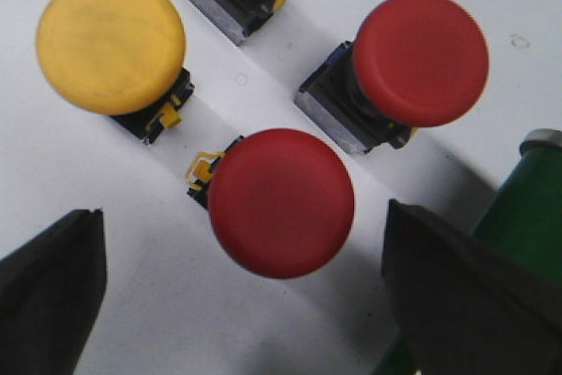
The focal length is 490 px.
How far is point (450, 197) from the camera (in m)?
0.21
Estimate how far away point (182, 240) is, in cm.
19.4
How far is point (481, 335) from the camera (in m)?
0.08
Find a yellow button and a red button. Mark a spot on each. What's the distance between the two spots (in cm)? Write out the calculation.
Yellow button: at (109, 38), depth ≈ 12.7 cm
Red button: at (280, 192), depth ≈ 12.4 cm
Offset across the image ≈ 5.9 cm
Depth offset = 12.7 - 12.4 = 0.3 cm
Distance = √(offset across the image² + depth offset²) = √(5.9² + 0.3²) = 5.9 cm
